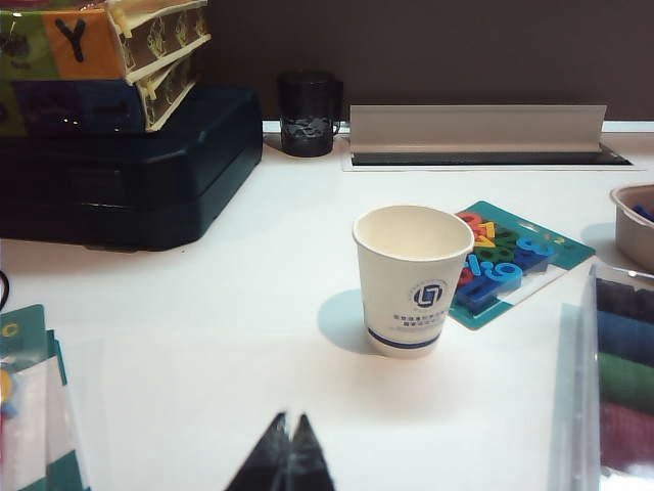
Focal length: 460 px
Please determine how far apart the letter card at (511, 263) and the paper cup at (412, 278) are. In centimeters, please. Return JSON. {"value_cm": 16.4}
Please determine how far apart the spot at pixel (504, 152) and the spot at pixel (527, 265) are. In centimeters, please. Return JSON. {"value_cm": 31.6}
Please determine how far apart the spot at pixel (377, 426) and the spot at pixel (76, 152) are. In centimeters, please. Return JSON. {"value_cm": 32.8}
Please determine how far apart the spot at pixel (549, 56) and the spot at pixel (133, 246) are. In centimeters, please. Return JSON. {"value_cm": 60.3}
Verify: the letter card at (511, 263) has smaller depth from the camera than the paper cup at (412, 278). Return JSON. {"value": false}
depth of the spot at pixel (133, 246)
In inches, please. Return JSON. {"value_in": 16.8}
